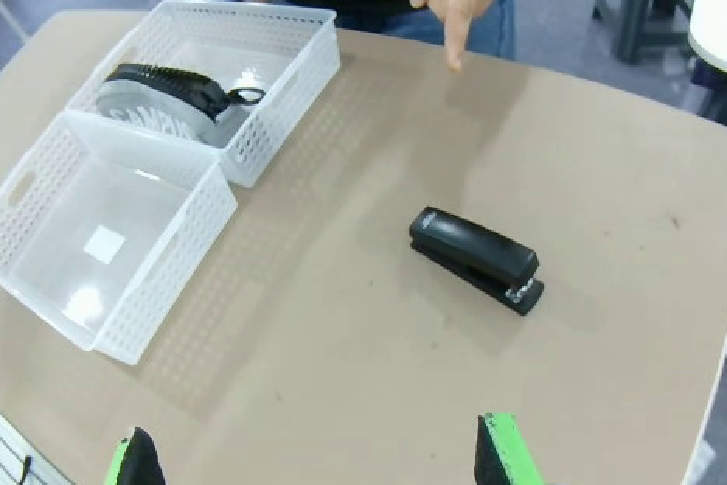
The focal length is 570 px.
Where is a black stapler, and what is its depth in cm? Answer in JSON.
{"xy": [488, 258], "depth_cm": 41.9}
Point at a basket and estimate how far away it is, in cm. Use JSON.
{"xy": [277, 48], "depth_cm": 63.5}
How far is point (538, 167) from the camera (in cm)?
50.5
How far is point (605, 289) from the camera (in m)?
0.44
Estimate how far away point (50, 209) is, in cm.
61.5
